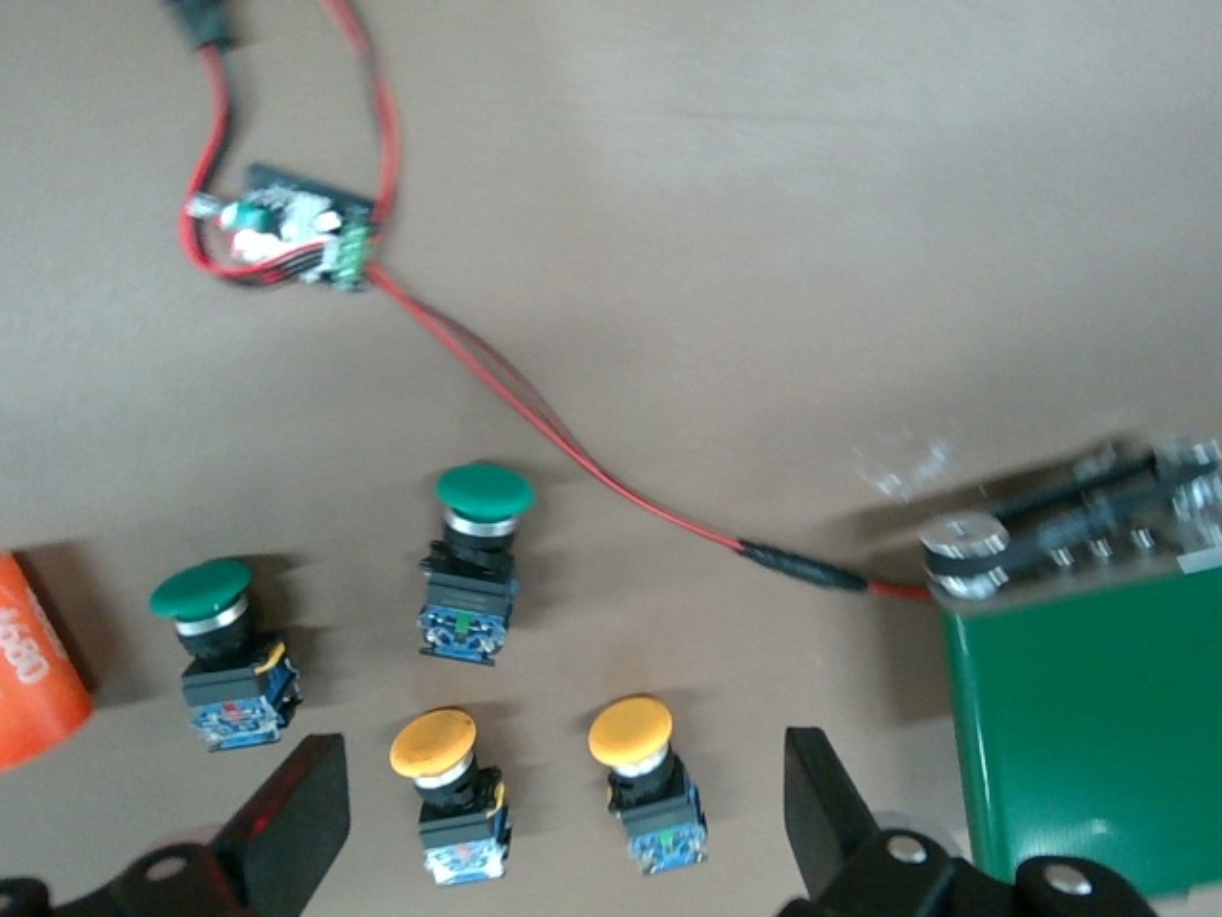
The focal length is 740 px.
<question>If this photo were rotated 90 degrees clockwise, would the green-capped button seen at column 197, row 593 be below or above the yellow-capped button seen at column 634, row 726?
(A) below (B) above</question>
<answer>(B)</answer>
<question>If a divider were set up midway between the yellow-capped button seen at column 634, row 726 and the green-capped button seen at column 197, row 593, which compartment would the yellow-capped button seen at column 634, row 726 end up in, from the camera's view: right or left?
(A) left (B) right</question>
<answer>(B)</answer>
